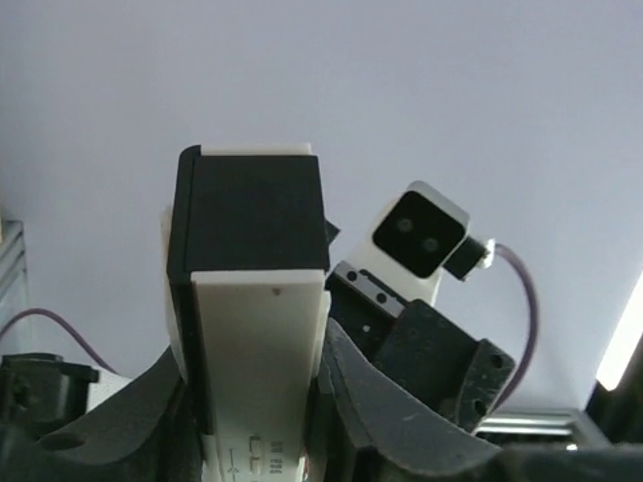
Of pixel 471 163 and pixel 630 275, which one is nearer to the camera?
pixel 471 163

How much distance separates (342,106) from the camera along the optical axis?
0.763 meters

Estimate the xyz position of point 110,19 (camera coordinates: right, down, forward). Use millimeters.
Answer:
(-253, -265, 675)

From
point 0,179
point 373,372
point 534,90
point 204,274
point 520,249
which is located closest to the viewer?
point 204,274

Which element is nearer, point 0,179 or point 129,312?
point 0,179

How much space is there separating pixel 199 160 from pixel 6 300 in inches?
29.39

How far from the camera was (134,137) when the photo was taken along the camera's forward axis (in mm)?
738

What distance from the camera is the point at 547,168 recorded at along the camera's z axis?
2.763 feet

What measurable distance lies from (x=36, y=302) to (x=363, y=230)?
0.490m

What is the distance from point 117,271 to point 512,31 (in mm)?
616

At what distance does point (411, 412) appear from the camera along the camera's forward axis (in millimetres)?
86

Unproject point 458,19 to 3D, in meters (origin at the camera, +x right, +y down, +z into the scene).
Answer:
(0.167, -0.273, 0.740)

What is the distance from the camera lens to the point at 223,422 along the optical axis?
0.110 m

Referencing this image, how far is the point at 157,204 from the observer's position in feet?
2.560

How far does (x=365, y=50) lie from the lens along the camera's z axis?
738 millimetres

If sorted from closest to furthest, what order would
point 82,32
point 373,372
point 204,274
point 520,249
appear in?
point 204,274, point 373,372, point 82,32, point 520,249

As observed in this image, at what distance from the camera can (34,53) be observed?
676mm

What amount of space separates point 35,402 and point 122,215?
0.345 metres

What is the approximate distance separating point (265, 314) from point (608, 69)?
836mm

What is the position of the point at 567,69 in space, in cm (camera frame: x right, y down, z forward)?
(31.5, -22.2, 78.6)

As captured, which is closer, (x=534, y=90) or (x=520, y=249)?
(x=534, y=90)

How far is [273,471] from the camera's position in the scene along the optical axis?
12.9 cm
